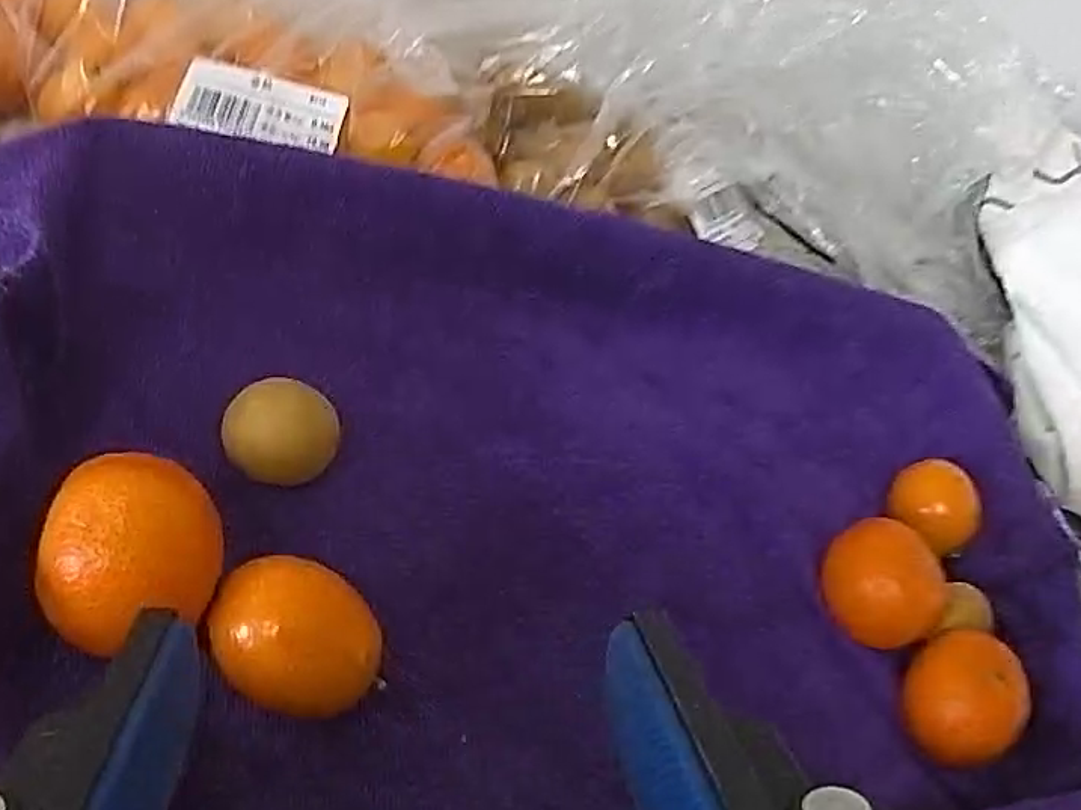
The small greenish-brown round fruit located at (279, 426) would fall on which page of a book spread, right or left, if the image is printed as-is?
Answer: Left.
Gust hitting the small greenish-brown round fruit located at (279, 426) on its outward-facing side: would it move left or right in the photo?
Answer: Right.
